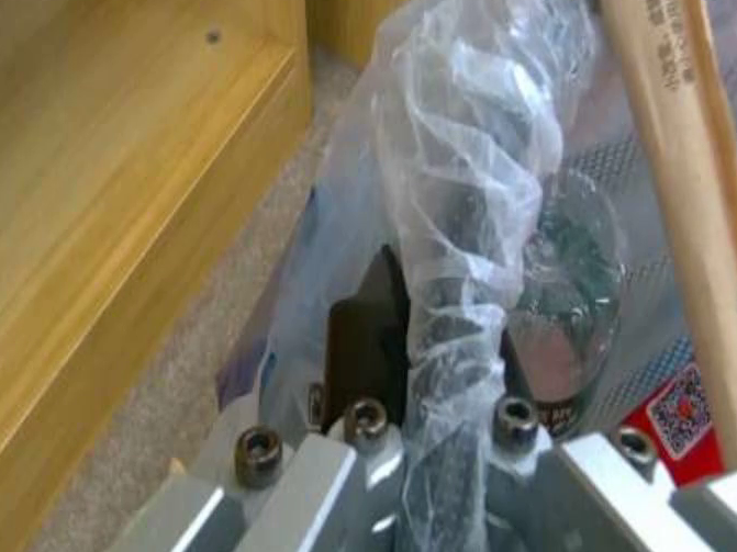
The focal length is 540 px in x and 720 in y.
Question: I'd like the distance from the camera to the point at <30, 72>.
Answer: about 465 mm

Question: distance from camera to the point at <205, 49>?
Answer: about 484 mm

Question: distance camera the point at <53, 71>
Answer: about 467 mm

